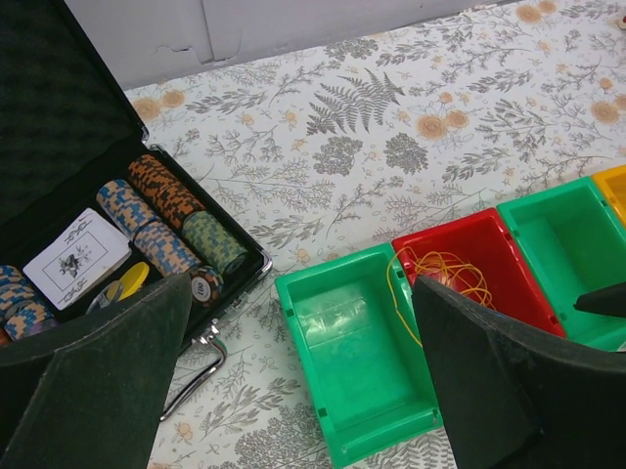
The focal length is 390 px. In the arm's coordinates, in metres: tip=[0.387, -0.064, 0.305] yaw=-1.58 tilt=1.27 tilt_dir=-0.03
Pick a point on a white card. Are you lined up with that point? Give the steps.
White card: at (92, 248)
Spot straight below the gripper: (287, 356)
Error right in the image ~ -0.213 m
Error up in the image ~ 0.105 m
Image right, in the arm's axes = (cos(yaw), sin(yaw)) = (cos(-1.58), sin(-1.58)) = (-0.009, -1.000)
Image up, in the arm's axes = (-sin(yaw), cos(yaw)) = (1.000, -0.009)
Move = error right * image right + error up * image up = -0.213 * (-0.009, -1.000) + 0.105 * (1.000, -0.009) = (0.107, 0.212) m
Target = tip + move = (0.387, -0.064) + (0.107, 0.212) = (0.494, 0.148) m
Length of the move = sqrt(0.107**2 + 0.212**2) = 0.237 m
Lined up (within 0.02 m)? 0.237 >= 0.02, so no
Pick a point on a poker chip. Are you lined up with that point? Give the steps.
Poker chip: at (205, 234)
Spot straight below the gripper: (287, 356)
Error right in the image ~ -0.089 m
Error up in the image ~ 0.118 m
Image right, in the arm's axes = (cos(yaw), sin(yaw)) = (cos(-1.58), sin(-1.58)) = (-0.009, -1.000)
Image up, in the arm's axes = (-sin(yaw), cos(yaw)) = (1.000, -0.009)
Move = error right * image right + error up * image up = -0.089 * (-0.009, -1.000) + 0.118 * (1.000, -0.009) = (0.119, 0.088) m
Target = tip + move = (0.387, -0.064) + (0.119, 0.088) = (0.506, 0.024) m
Length of the move = sqrt(0.119**2 + 0.088**2) = 0.148 m
Lined up (within 0.02 m)? 0.148 >= 0.02, so no
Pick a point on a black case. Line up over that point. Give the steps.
Black case: at (72, 134)
Spot straight below the gripper: (287, 356)
Error right in the image ~ -0.231 m
Error up in the image ~ 0.210 m
Image right, in the arm's axes = (cos(yaw), sin(yaw)) = (cos(-1.58), sin(-1.58)) = (-0.009, -1.000)
Image up, in the arm's axes = (-sin(yaw), cos(yaw)) = (1.000, -0.009)
Move = error right * image right + error up * image up = -0.231 * (-0.009, -1.000) + 0.210 * (1.000, -0.009) = (0.212, 0.229) m
Target = tip + move = (0.387, -0.064) + (0.212, 0.229) = (0.599, 0.165) m
Length of the move = sqrt(0.212**2 + 0.229**2) = 0.312 m
Already lined up (within 0.02 m)? 0.312 >= 0.02, so no
